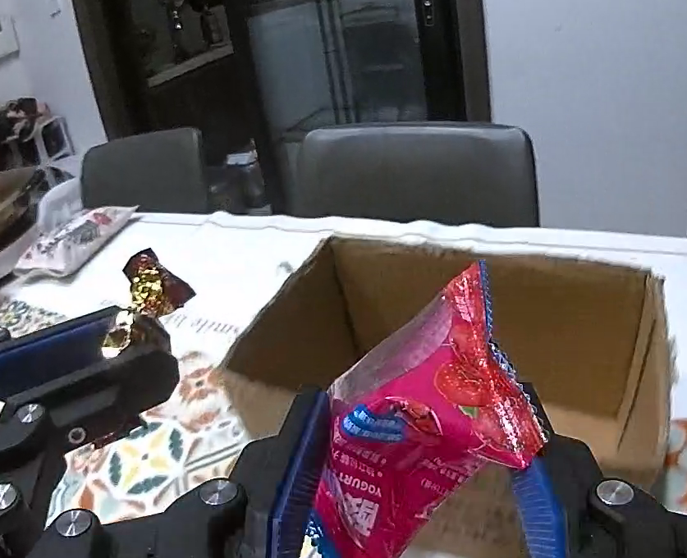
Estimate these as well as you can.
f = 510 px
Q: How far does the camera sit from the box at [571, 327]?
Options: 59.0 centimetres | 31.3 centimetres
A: 31.3 centimetres
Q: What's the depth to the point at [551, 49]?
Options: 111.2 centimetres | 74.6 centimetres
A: 111.2 centimetres
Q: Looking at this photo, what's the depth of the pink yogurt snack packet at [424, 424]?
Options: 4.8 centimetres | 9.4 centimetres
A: 9.4 centimetres
